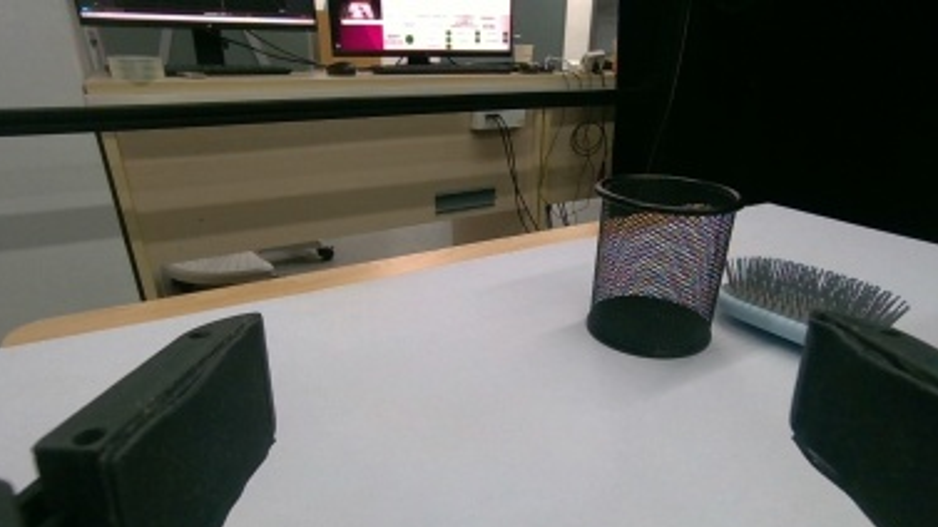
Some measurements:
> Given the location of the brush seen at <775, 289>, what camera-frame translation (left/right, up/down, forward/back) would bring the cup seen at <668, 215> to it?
Right 10.5 centimeters, then down 4.0 centimeters, then forward 8.1 centimeters
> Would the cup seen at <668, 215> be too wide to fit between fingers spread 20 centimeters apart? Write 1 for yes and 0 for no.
0
